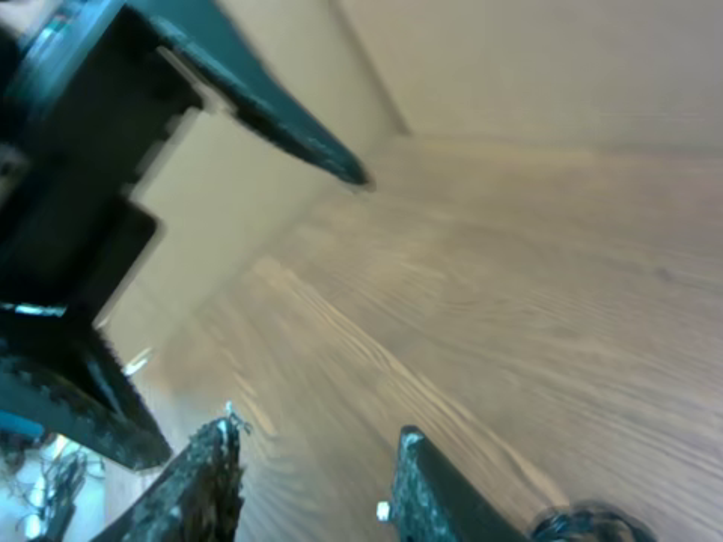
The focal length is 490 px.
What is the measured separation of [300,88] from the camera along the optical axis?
0.951 m

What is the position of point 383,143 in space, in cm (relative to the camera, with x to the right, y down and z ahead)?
(4.5, -27.6, 106.9)

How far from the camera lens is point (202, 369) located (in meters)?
0.788

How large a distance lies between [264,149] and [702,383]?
79.6cm

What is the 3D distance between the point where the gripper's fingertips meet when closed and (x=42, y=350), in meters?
0.106

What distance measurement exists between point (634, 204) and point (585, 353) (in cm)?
19.8

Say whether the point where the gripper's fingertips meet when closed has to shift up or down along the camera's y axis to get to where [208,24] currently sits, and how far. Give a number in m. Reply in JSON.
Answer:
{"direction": "up", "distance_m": 0.099}

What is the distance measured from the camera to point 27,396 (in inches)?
4.82

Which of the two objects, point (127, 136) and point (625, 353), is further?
point (625, 353)

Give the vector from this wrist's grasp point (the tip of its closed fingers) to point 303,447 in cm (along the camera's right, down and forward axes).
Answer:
(-5.8, 16.2, 44.4)

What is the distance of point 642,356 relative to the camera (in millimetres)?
413

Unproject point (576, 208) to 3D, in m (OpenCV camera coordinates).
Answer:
(0.247, -0.072, 0.584)

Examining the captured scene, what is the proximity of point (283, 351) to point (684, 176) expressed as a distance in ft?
1.714

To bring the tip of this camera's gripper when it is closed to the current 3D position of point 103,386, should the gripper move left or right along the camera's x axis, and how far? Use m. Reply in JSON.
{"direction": "left", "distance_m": 0.075}

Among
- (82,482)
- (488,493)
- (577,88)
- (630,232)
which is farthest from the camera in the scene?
(82,482)

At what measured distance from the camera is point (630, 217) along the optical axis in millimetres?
529

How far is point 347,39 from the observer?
96.2cm

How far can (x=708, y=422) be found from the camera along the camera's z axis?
35.4 centimetres

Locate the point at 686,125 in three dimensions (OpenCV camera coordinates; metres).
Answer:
(0.340, -0.153, 0.537)

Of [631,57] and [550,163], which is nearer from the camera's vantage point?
[631,57]

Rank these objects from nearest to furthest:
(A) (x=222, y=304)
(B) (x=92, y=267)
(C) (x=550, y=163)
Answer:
(B) (x=92, y=267), (C) (x=550, y=163), (A) (x=222, y=304)

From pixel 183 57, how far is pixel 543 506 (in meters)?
0.378

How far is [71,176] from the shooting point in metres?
0.149

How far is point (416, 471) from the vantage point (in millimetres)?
77

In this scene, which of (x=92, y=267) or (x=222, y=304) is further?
(x=222, y=304)

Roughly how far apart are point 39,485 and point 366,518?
292.4cm

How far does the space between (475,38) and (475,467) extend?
1.829ft
